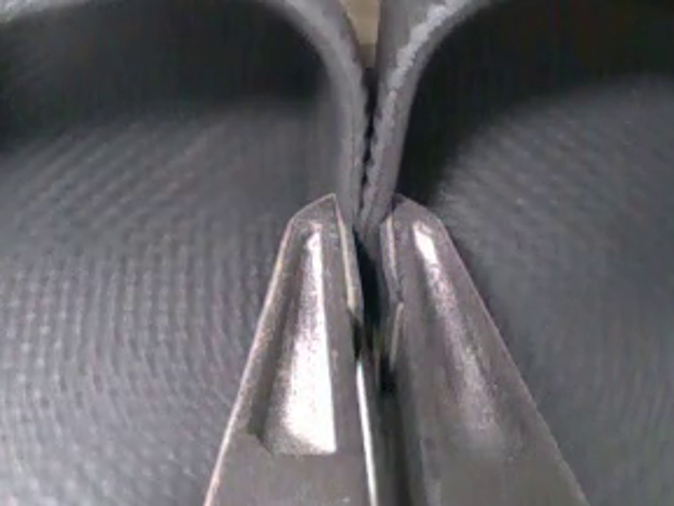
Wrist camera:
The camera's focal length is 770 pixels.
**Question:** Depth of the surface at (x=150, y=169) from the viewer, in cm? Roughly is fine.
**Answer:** roughly 10 cm

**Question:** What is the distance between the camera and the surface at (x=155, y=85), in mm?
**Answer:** roughly 107 mm

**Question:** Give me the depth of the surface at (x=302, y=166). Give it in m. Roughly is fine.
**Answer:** roughly 0.10 m

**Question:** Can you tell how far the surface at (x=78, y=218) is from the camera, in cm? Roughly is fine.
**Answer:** roughly 10 cm

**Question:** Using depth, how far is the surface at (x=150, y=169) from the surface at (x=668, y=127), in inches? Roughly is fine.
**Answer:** roughly 3 in

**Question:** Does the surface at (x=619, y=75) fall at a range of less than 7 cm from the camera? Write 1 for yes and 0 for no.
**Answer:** 0

